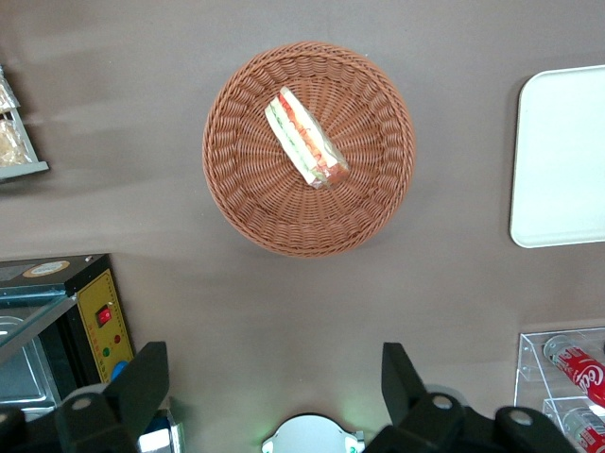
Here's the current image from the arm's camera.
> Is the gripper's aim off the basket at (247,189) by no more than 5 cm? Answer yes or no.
No
